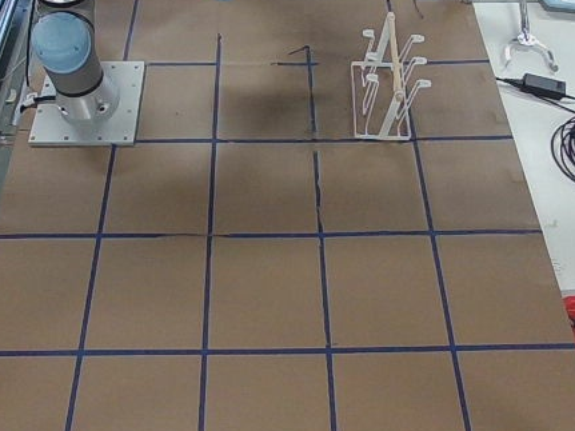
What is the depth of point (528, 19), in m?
1.452
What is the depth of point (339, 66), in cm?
129.2
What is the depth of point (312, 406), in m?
0.895
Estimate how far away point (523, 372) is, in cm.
91.9
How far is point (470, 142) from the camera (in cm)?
116.9
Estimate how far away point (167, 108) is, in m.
1.228
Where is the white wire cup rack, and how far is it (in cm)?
(382, 96), 122.9 cm
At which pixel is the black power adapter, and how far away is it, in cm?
(535, 83), 133.0 cm
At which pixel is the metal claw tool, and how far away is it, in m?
(524, 39), 1.408 m
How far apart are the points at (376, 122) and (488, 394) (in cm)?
61.5
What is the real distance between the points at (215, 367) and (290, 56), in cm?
78.7
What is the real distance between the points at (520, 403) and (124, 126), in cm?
100.2
